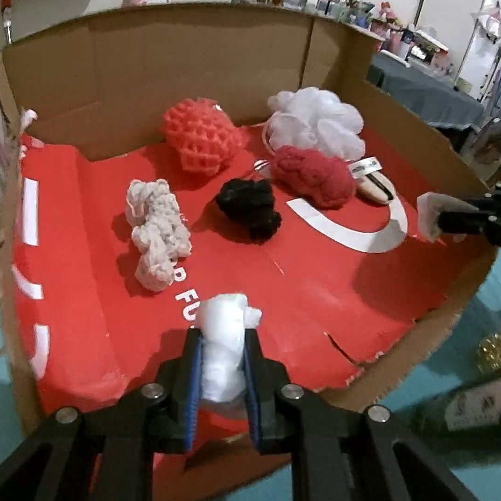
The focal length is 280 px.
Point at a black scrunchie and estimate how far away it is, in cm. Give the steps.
Pixel: (247, 202)
Edges: (228, 181), (279, 227)
Span in pixels = √((279 - 228)² + (227 - 181)²) = 69 px
Physical span ≈ 4.5 cm
Depth = focal length · physical span / span in pixels = 280 · 4.5 / 69 = 18.3 cm
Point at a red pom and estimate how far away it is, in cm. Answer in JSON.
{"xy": [324, 179], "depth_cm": 20.3}
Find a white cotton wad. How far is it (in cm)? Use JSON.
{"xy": [224, 315], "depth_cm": 11.1}
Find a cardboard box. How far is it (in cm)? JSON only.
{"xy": [100, 79], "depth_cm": 17.3}
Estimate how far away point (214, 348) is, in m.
0.105
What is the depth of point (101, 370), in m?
0.121
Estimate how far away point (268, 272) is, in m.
0.180
